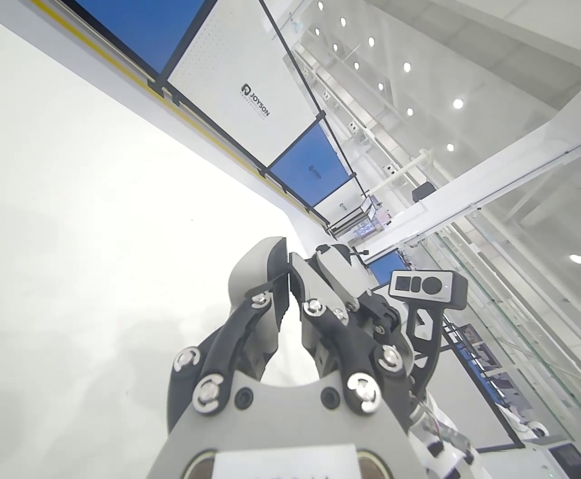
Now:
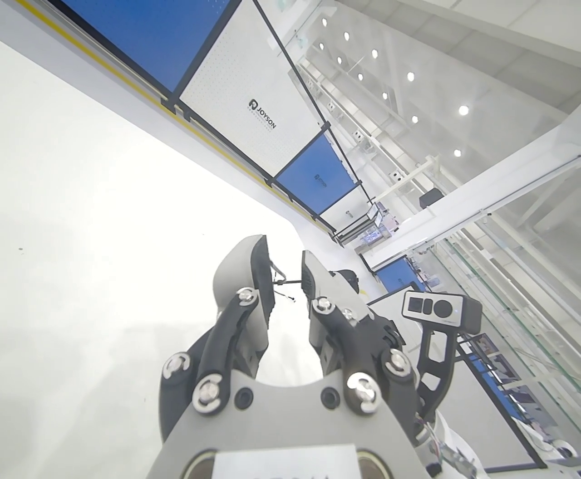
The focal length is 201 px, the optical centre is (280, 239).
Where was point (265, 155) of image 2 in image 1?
[258, 144]
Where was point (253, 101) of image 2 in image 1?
[246, 86]
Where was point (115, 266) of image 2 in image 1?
[102, 254]
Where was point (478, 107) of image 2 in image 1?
[472, 101]
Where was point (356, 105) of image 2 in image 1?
[352, 95]
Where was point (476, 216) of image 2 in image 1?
[466, 210]
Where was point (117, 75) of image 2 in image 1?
[100, 54]
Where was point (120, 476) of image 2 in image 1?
[112, 478]
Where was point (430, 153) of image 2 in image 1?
[423, 146]
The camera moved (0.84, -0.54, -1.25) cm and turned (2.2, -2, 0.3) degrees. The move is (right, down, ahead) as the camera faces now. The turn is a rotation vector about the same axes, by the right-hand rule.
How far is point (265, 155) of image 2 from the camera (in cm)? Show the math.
In image 1: (258, 144)
Lens distortion: small
Corrected for the turn = (258, 144) rotated by (-2.2, 2, -0.3) degrees = (265, 154)
Parallax in y = 154 − 155 = -1 px, too small to triangulate
Estimated depth ≈ 195.9 cm
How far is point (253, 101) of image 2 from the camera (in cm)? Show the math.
In image 1: (246, 86)
Lens distortion: small
Corrected for the turn = (246, 86) rotated by (-2.2, 2, -0.3) degrees = (253, 99)
Parallax in y = 99 − 101 = -2 px, too small to triangulate
Estimated depth ≈ 158.1 cm
